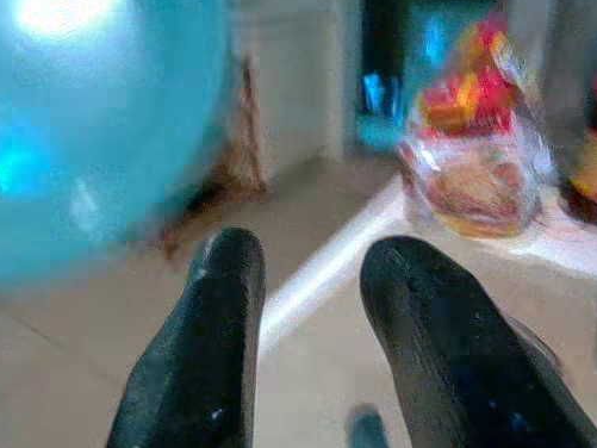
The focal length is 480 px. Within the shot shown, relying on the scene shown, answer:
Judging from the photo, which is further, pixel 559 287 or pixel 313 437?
pixel 559 287

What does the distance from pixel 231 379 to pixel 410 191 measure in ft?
1.141

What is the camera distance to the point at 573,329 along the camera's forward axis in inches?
11.58

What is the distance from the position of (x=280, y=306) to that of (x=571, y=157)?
0.255 meters

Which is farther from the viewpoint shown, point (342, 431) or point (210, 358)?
point (342, 431)

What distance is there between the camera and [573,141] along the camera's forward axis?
0.385 meters

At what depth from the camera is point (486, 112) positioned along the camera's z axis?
1.137 ft

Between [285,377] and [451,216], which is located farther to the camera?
[451,216]

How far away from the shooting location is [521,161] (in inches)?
13.76

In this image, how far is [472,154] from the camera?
0.359 meters

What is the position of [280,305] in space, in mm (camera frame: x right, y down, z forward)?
(-12, 54, 319)

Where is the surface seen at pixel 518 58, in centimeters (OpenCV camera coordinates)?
(14.9, -11.2, 33.1)

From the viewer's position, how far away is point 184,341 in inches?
2.50

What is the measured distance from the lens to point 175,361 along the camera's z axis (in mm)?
61

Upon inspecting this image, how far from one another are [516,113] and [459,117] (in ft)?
0.124

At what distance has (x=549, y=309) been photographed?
31.2cm

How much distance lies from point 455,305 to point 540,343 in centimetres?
24.8
